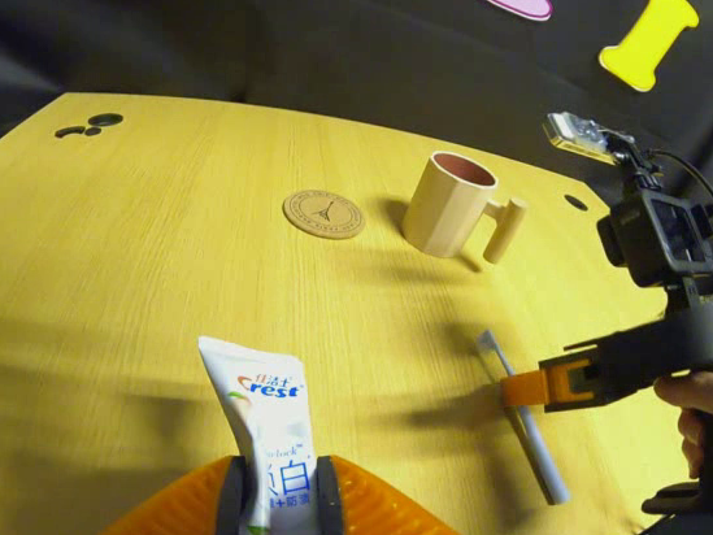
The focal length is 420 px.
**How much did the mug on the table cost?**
I can't tell from the photo.

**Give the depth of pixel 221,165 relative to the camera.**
480 mm

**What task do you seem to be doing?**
I seem to be handling a toothpaste tube while another gripper handles a toothbrush, perhaps to put them in the mug.

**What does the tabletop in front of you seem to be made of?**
It seems to be made of light wood or a wood-grain laminate.

